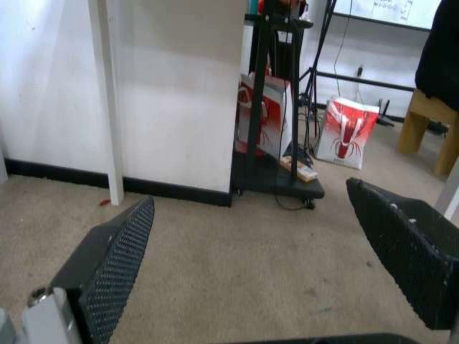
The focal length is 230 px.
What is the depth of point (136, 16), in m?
0.740
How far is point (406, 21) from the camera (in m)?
2.318
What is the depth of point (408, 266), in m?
0.077
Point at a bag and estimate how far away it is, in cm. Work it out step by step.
Position in the image: (348, 124)
Endpoints: (322, 126), (367, 138)
Span in pixels = √((367 − 322)² + (138 − 126)²) = 47 px
Actual span ≈ 26.6 cm
Depth = focal length × actual span / span in pixels = 230 × 26.6 / 47 = 130.2 cm
